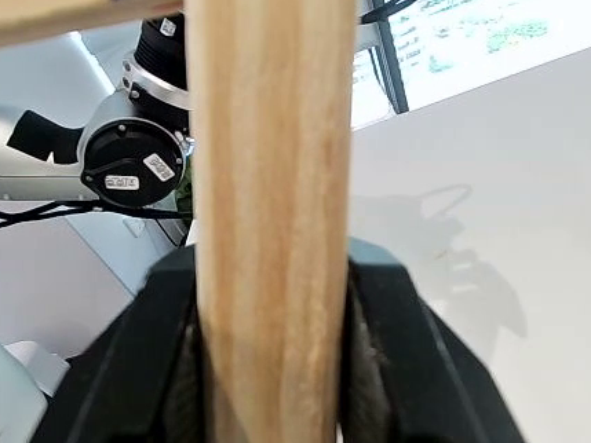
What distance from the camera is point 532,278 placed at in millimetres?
340

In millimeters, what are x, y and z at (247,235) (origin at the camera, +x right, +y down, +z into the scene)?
(-8, 2, 65)

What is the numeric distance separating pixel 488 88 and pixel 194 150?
626 mm

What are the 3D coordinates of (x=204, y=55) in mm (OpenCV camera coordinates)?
(-13, -24, 60)

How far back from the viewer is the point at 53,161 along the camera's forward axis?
11.76 inches

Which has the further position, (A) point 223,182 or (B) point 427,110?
(B) point 427,110

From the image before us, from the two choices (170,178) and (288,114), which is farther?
(170,178)

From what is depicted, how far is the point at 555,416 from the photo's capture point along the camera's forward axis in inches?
10.30

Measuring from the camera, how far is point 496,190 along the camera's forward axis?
43.3 centimetres

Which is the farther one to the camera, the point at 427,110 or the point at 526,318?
the point at 427,110

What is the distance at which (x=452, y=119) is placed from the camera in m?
0.570

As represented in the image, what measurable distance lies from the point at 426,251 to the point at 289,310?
35.9 centimetres

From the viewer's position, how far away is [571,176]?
0.409 metres

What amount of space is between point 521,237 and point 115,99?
13.83 inches

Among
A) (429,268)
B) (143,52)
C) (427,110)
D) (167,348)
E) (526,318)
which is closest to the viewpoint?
(167,348)

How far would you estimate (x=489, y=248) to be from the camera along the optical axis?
37.8 cm

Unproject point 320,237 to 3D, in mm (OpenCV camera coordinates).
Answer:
(4, 2, 66)

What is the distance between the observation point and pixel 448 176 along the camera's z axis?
47.7cm

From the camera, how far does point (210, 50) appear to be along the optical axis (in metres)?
0.060

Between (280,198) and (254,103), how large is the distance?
15mm

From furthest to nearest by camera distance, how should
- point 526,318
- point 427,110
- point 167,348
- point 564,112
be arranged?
point 427,110 > point 564,112 > point 526,318 > point 167,348
